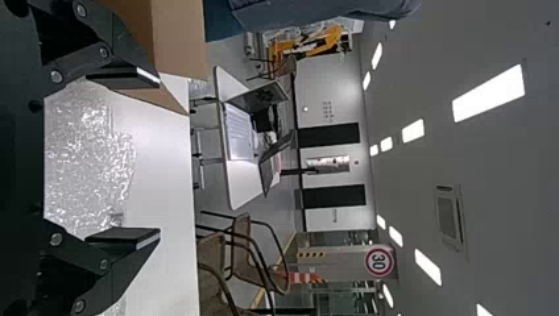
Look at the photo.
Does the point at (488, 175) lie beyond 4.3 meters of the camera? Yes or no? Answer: No.
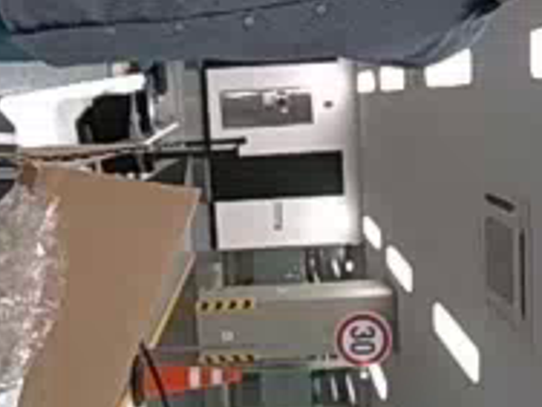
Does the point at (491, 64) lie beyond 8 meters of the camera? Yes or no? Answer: No.
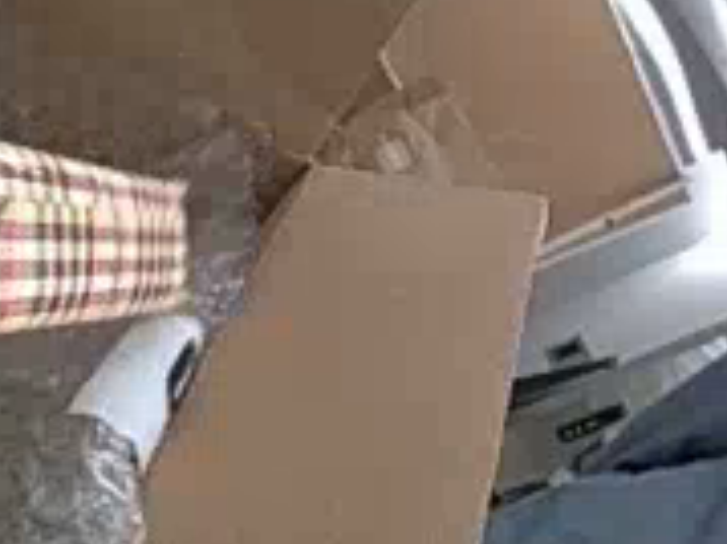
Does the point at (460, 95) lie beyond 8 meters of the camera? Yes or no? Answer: No.
